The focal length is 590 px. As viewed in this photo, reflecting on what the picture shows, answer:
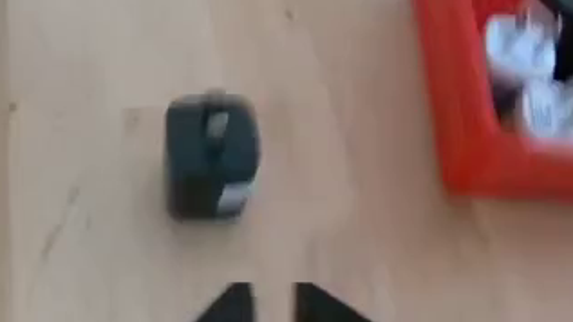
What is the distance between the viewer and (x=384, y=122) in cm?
27.2

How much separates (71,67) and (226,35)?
74 millimetres

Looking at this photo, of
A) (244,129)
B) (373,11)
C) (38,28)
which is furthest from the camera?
(373,11)

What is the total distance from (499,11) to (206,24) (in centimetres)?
15.0

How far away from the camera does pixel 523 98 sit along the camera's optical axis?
24.5 cm

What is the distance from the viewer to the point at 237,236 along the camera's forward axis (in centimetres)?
22.7

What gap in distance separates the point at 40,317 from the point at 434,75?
0.20 meters

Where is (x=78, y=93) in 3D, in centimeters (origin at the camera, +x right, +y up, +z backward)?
(-9.0, 2.9, -24.6)

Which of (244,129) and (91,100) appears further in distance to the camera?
(91,100)

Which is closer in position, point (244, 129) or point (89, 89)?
point (244, 129)

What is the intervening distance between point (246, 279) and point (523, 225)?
0.398 feet

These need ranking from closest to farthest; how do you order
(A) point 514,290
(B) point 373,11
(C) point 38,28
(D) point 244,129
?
(D) point 244,129 → (A) point 514,290 → (C) point 38,28 → (B) point 373,11

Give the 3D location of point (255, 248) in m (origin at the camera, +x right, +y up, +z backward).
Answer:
(-0.012, -0.034, -0.226)

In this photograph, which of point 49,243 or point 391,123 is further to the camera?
point 391,123

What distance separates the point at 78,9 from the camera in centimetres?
27.1

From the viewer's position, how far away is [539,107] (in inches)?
9.51

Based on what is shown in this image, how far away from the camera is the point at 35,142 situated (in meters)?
0.23

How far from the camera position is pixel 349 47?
11.49 inches

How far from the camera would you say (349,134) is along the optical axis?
26.4cm

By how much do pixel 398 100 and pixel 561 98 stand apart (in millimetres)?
66

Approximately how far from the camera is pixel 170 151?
20.0 centimetres

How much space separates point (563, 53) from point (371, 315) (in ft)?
0.47

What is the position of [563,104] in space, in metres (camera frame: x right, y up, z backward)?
(0.105, 0.021, -0.242)
